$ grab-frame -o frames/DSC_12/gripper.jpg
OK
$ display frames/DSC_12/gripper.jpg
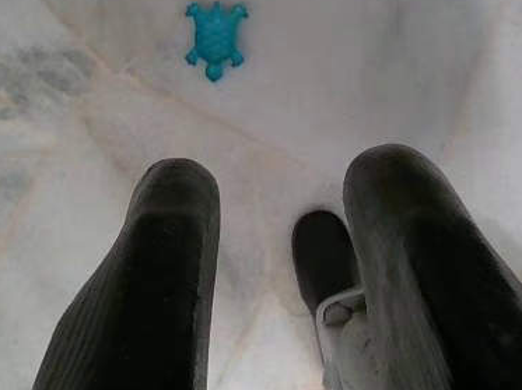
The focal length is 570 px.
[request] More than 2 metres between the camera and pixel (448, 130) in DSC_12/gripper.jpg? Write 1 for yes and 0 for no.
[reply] 0
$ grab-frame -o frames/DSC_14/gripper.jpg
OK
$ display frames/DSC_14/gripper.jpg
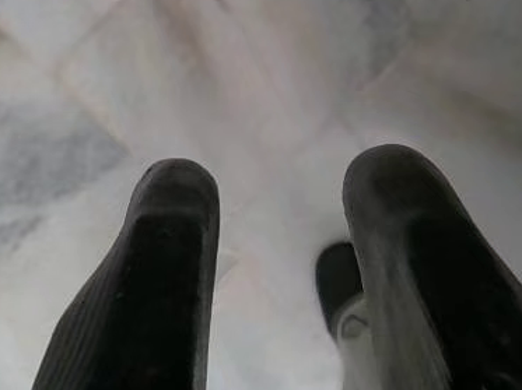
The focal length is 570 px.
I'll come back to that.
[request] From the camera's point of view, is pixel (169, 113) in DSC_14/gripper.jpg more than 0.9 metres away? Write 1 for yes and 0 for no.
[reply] 0
